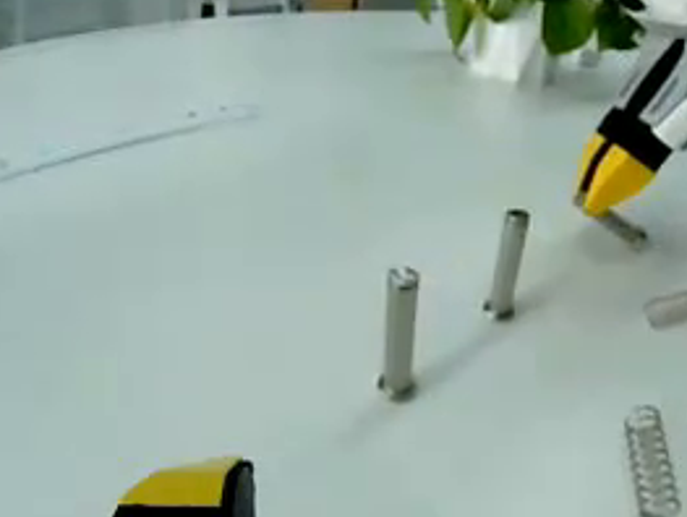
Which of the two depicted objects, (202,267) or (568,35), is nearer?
(202,267)

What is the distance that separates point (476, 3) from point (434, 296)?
562 millimetres

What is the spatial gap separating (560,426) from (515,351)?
5.0cm

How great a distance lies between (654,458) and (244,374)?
0.173 meters

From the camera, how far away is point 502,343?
255mm

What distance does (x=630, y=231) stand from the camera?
0.336 metres

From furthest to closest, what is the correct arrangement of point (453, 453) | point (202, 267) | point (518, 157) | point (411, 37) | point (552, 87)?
1. point (411, 37)
2. point (552, 87)
3. point (518, 157)
4. point (202, 267)
5. point (453, 453)

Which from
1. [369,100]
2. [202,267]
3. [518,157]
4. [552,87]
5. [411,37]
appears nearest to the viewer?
[202,267]

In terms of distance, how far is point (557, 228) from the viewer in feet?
1.178

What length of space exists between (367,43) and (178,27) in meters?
0.362

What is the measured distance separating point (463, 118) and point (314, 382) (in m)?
0.399

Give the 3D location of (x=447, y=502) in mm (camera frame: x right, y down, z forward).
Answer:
(31, 86, 181)

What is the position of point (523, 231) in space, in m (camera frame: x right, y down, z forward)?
(0.083, -0.013, 0.246)

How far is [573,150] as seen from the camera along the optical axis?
0.500 meters

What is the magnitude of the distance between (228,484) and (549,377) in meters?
0.177

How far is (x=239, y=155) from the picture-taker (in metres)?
0.436

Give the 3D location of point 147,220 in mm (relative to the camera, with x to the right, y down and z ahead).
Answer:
(-129, -22, 343)

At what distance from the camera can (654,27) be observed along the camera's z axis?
0.274 meters

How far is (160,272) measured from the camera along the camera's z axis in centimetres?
29.7

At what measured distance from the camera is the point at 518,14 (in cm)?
66.8

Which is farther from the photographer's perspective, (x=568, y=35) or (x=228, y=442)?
(x=568, y=35)

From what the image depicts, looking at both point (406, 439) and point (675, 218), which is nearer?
point (406, 439)

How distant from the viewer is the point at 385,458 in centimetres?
19.9
